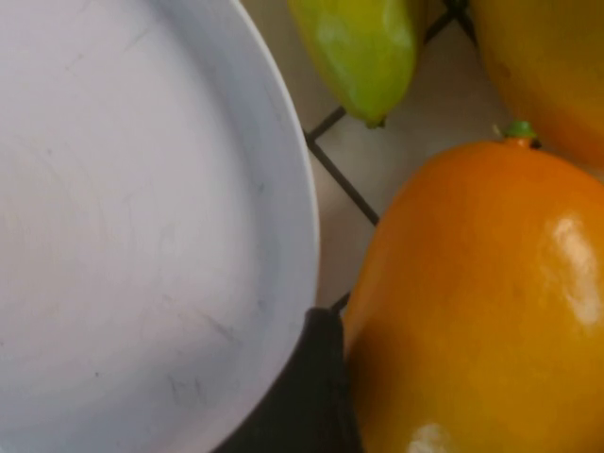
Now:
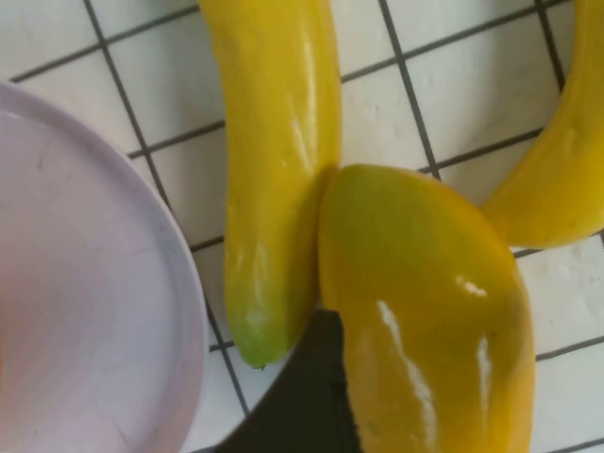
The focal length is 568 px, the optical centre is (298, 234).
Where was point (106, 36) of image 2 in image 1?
out of view
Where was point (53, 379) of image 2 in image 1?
[80, 286]
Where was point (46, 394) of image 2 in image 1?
[80, 312]
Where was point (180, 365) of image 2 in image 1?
[250, 188]
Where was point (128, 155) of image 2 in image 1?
out of view
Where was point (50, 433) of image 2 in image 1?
[107, 366]
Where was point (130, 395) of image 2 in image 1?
[197, 264]
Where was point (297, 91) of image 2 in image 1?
out of view
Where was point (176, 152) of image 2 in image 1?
out of view
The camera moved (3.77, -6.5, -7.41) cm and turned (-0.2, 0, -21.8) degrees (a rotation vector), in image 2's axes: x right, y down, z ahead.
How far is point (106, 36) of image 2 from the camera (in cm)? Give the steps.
Match in image 1: out of view, so can't triangulate
Depth ≈ 20.1 cm
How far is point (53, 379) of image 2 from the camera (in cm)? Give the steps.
Match in image 1: (80, 286)
Lens distortion: small
Without the rotation = (80, 286) rotated by (0.2, 0, 21.8) degrees = (77, 199)
Disparity in y = 199 - 379 = -180 px
Pixels from centre = 199 - 234 = -35 px
Depth = (focal length · move down - pixels from centre · move ahead) / disparity = (568 · (-6.5) - (-35) · (-7.41)) / (-180) = (-3692 - 259.35) / (-180) = -3951.35 / (-180) = 22.0 cm
